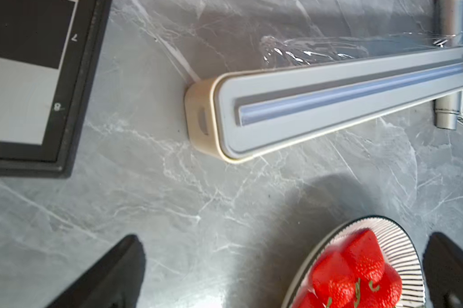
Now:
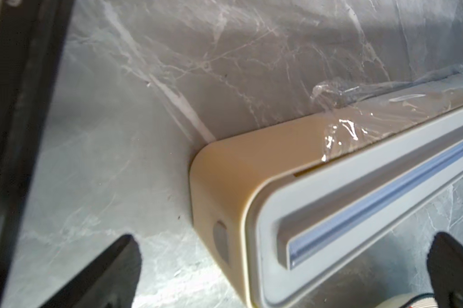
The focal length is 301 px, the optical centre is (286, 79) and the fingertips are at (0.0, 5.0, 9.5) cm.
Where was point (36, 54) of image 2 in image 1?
out of view
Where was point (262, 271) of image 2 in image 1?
[225, 124]
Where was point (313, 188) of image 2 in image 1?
[257, 83]
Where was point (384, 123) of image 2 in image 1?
[315, 62]
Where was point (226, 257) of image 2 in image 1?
[205, 129]
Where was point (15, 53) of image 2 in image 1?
out of view
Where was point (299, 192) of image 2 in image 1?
[247, 83]
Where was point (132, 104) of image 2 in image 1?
[146, 51]
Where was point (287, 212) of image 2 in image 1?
[241, 95]
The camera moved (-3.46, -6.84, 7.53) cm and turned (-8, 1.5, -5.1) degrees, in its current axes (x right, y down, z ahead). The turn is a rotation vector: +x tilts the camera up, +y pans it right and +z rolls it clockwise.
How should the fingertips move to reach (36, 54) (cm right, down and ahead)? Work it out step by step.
Match in image 1: out of view, so can't triangulate
Estimated depth ≈ 8.4 cm
Right of the camera = (x - centre x) × depth / focal length = (36 - 286) × 8.4 / 301 = -7.0 cm
Down from the camera = (y - centre y) × depth / focal length = (54 - 79) × 8.4 / 301 = -0.7 cm
Offset = (right, down, depth) - fingertips = (-7.0, -0.7, 8.4) - (0.0, 5.0, 9.5) = (-7.0, -5.7, -1.1) cm
Between the fingers? no
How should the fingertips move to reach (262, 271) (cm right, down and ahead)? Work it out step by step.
Match in image 1: (225, 124)
Lens distortion: small
Corrected for the turn = (225, 124) rotated by (8, -1.5, 5.1) degrees = (215, 76)
Shift in y = 76 - 271 = -195 px
Pixels from centre = 76 - 79 = -3 px
Depth = (focal length × move down - pixels from centre × move ahead) / shift = (301 × (-6.84) - (-3) × 7.53) / (-195) = (-2058.84 - (-22.59)) / (-195) = -2036.25 / (-195) = 10.4 cm
Right of the camera ≈ -0.8 cm
Down from the camera ≈ 6.2 cm
Offset = (right, down, depth) - fingertips = (-0.8, 6.2, 10.4) - (0.0, 5.0, 9.5) = (-0.8, 1.2, 0.9) cm
Between the fingers? maybe
